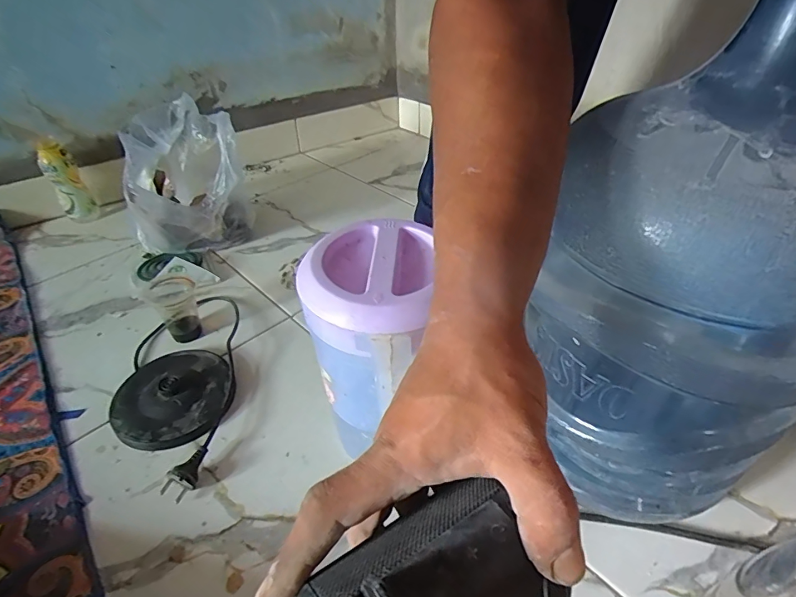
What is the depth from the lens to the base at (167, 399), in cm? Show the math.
Edges: (239, 312), (161, 491)
True size parallel to the image plane ≈ 27.2 cm
Size in the image = √((239 − 161)² + (491 − 312)²) = 195 px
Focal length ≈ 450 px
Depth = focal length × true size ÷ size in the image = 450 × 27.2 ÷ 195 = 62.8 cm
